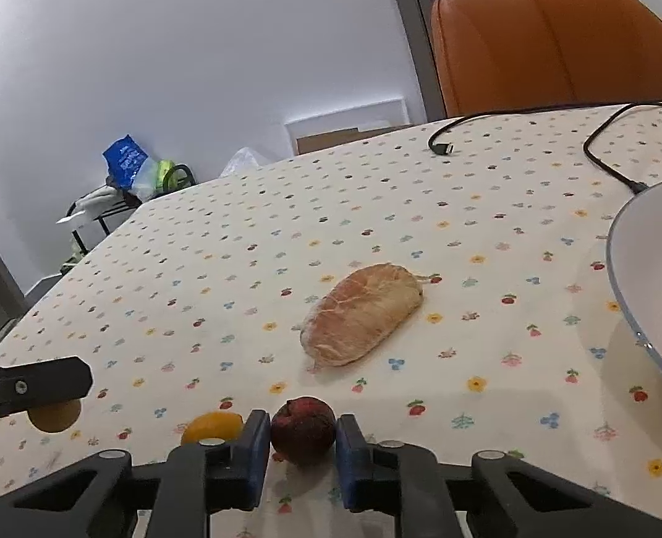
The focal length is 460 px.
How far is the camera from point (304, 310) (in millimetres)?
255

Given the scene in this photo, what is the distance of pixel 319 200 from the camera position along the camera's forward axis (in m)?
0.387

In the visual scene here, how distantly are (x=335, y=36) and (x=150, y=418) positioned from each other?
1.598 m

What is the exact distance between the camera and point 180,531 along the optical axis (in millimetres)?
58

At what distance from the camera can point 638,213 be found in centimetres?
18.1

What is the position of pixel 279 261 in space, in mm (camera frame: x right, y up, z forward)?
(-35, 5, 315)

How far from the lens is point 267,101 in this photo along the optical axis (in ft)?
5.540

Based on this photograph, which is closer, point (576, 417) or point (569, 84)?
point (576, 417)

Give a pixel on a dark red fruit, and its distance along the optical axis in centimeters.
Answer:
[304,428], 13.7 centimeters

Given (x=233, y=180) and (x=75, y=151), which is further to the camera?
(x=75, y=151)

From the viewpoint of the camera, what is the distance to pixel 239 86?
1.672m

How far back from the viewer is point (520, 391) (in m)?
0.164

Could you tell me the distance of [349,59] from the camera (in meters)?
1.559

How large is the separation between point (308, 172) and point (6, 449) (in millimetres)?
364

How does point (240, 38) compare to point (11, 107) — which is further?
point (11, 107)

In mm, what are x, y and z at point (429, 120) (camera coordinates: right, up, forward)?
(359, 545, 1603)

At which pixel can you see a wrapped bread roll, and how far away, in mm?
(361,313), 214 mm

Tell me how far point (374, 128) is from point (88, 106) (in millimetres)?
1269

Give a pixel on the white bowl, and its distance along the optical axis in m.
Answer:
(627,300), 0.134 m

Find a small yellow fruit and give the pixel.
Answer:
(211, 427)

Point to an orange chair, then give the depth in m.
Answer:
[565, 47], 0.565 m

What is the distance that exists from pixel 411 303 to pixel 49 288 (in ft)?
8.979
